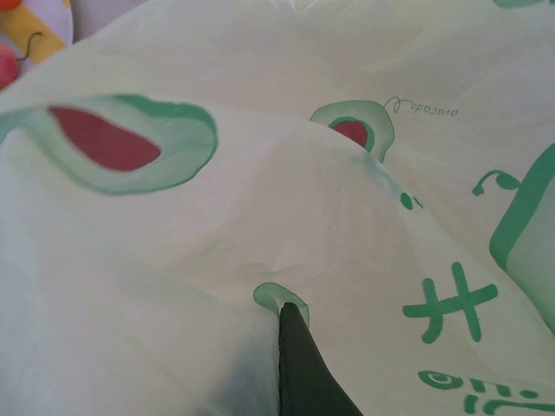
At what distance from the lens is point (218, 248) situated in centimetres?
22.4

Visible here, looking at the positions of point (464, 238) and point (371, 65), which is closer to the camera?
point (464, 238)

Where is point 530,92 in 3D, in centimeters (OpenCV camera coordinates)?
(15.8, -7.1, 21.0)

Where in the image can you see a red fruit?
[7, 62]

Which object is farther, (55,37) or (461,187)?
(55,37)

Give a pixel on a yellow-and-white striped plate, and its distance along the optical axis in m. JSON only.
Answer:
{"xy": [35, 27], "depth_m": 0.330}

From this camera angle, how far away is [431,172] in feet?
0.753

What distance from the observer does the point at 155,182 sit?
0.243 meters

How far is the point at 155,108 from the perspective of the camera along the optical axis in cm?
27.4

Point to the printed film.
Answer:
(260, 217)

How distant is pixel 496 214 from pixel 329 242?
10.5 cm

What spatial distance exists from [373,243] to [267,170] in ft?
0.284

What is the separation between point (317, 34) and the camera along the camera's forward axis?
0.260 m

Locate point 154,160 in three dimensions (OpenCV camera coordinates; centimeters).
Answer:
(-8.9, -3.3, 25.2)

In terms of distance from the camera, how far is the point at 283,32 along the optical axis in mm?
266

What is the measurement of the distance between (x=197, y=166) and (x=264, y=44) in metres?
0.114

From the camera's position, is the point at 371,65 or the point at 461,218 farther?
the point at 371,65

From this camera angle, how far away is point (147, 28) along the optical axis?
29.1 cm

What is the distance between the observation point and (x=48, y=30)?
1.062 ft

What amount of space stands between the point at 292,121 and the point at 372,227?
9.4 cm
